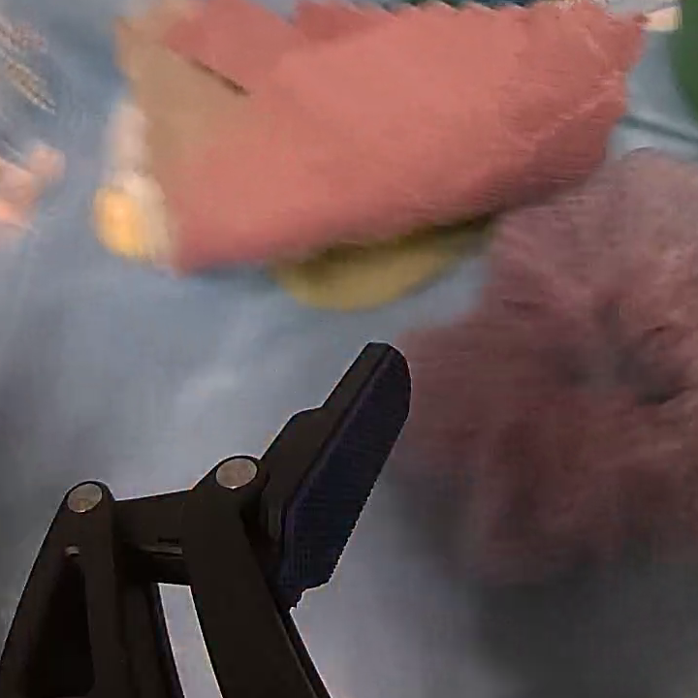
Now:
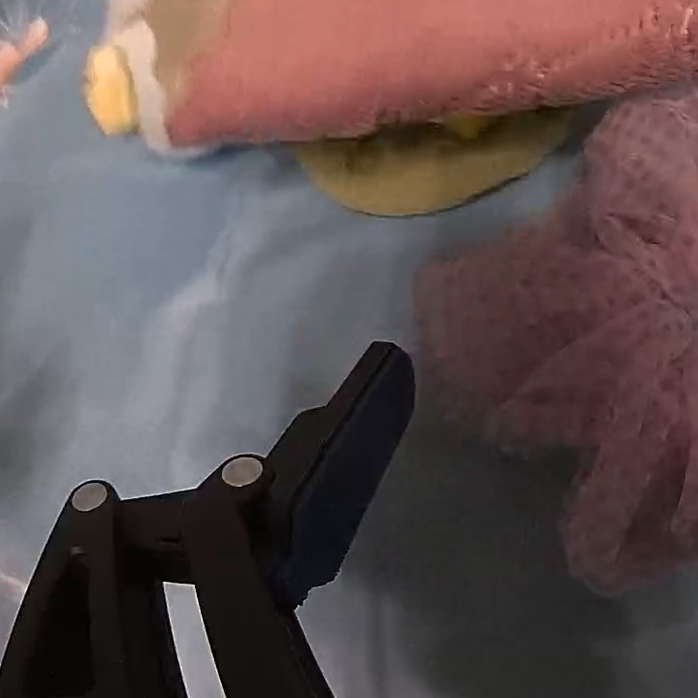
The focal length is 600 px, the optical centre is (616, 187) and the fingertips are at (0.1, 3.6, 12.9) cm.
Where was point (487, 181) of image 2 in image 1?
[417, 279]
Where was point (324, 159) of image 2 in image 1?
[294, 270]
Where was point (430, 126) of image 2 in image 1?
[363, 245]
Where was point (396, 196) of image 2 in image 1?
[352, 295]
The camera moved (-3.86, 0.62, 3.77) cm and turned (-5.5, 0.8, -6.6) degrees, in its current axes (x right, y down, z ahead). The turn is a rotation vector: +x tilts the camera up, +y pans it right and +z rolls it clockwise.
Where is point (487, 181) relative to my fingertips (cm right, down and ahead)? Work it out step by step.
Match in image 1: (417, 279)
Lens distortion: too large to triangulate
Estimated depth ≈ 16.2 cm
Right of the camera = (x - centre x) · depth / focal length = (487 - 616) · 16.2 / 600 = -3.5 cm
Down from the camera = (y - centre y) · depth / focal length = (181 - 187) · 16.2 / 600 = -0.2 cm
From the fingertips = (right, down, depth) - fingertips = (-3.5, -0.2, 16.2) - (0.1, 3.6, 12.9) = (-3.6, -3.8, 3.3) cm
Between the fingers? no
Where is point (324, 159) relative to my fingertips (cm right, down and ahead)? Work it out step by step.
Match in image 1: (294, 270)
Lens distortion: too large to triangulate
Estimated depth ≈ 16.3 cm
Right of the camera ≈ -8.7 cm
Down from the camera ≈ -0.8 cm
From the fingertips = (right, down, depth) - fingertips = (-8.7, -0.8, 16.3) - (0.1, 3.6, 12.9) = (-8.8, -4.4, 3.4) cm
Between the fingers? no
